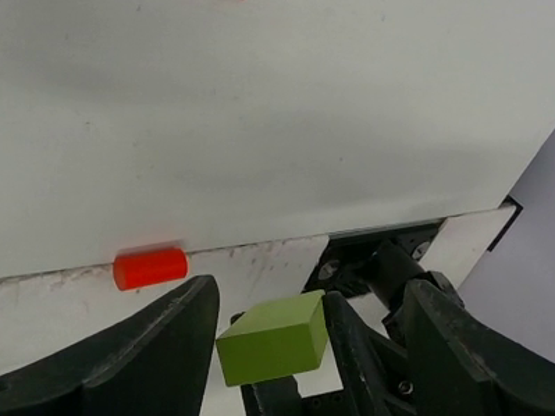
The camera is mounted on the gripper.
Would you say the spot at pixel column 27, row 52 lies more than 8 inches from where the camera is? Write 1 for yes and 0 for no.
1
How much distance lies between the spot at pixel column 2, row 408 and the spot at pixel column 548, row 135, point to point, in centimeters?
approx 81.7 centimeters
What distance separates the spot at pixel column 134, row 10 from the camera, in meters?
That's 0.298 meters.
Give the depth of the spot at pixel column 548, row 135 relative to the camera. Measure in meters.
0.749 meters or so.
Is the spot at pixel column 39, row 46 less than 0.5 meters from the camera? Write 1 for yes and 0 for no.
1
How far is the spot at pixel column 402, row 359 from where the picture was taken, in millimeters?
Estimated at 210 millimeters.
